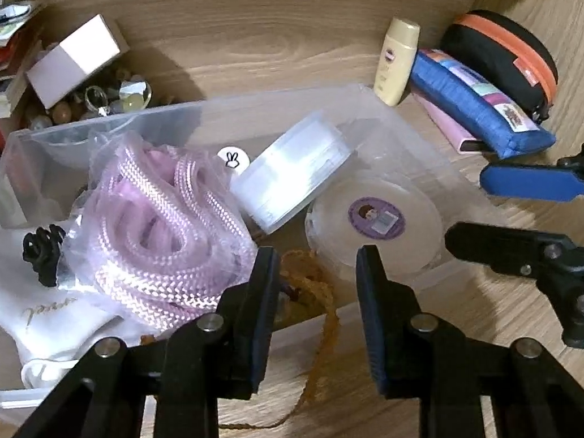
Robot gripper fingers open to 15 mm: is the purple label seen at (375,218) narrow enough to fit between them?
no
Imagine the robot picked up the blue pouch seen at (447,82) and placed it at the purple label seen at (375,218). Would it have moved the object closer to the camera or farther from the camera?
closer
